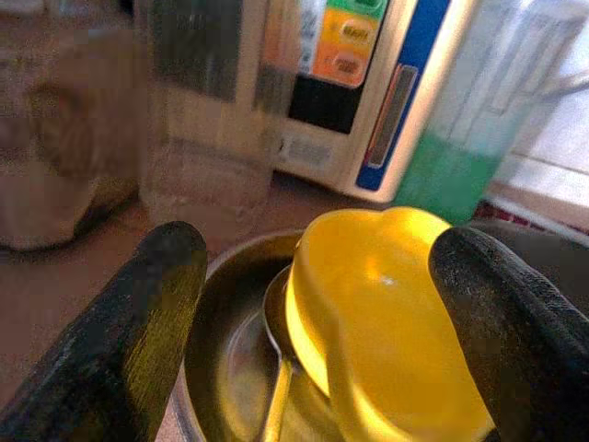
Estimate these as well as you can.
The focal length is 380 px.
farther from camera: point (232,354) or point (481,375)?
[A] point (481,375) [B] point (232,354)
B
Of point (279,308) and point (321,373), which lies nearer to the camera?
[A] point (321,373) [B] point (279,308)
A
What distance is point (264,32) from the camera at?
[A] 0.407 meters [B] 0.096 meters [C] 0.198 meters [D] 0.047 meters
C
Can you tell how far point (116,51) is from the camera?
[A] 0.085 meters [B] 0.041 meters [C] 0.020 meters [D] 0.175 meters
D
